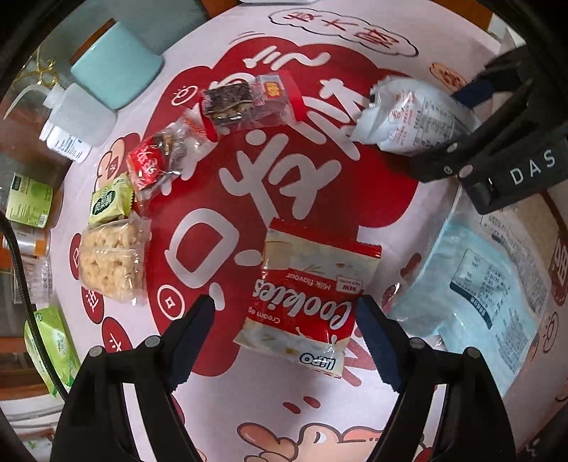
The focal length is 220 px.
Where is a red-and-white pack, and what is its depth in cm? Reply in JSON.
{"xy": [300, 318], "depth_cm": 11.3}
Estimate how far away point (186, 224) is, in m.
0.154
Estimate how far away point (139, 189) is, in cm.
14.7
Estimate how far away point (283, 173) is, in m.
0.145
